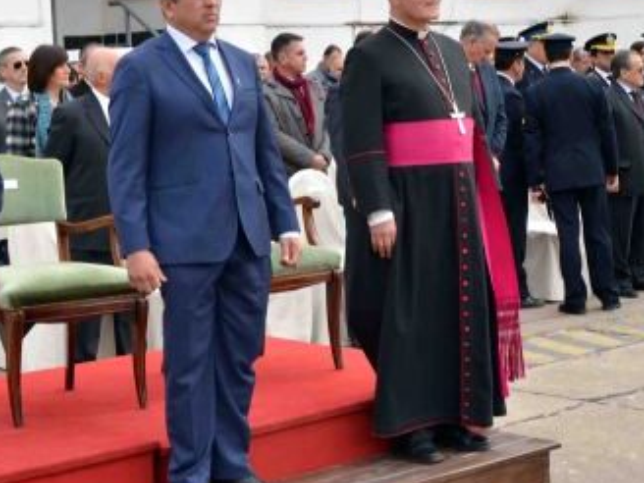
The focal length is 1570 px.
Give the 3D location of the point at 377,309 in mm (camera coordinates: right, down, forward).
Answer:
(203, 245, 5702)

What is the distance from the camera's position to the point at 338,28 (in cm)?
1777

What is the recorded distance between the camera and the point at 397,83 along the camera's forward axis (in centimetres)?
566

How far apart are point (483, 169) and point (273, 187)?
1.05 m

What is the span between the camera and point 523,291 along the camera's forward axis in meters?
10.7

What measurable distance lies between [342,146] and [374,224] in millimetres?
389

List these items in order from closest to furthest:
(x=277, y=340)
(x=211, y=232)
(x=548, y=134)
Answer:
(x=211, y=232) → (x=277, y=340) → (x=548, y=134)

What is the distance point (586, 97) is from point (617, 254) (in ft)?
4.11

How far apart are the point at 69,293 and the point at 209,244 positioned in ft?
4.26

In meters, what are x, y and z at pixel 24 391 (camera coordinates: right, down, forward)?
(-1.17, 0.59, 6.18)

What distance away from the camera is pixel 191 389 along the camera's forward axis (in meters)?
4.90

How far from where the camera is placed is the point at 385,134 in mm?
5712

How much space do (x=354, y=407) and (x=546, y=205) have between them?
534 centimetres

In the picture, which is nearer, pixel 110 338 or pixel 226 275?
pixel 226 275

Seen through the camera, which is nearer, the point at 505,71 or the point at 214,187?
the point at 214,187

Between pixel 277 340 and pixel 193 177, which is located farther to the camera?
pixel 277 340

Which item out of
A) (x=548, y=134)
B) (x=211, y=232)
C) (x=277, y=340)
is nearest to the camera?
(x=211, y=232)

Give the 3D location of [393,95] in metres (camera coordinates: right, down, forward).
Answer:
(0.26, -0.53, 5.68)

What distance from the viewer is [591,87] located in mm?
10342

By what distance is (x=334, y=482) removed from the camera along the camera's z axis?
17.7ft

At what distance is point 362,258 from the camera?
5.73 metres

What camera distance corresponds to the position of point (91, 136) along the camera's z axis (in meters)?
7.58

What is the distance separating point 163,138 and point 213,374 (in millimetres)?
763
